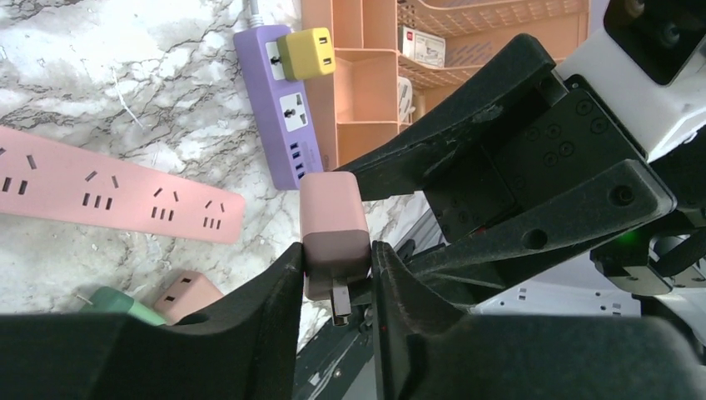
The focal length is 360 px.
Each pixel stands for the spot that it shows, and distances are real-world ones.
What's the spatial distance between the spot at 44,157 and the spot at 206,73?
Around 5.8 inches.
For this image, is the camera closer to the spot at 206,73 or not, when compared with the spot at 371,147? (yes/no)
yes
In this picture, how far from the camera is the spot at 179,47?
It's 11.4 inches away.
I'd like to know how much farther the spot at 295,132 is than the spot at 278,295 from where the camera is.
That's about 10.7 inches.
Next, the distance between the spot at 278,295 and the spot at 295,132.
Looks like 11.5 inches.
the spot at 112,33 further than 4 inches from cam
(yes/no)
yes
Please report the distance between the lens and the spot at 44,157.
It's about 7.8 inches away.
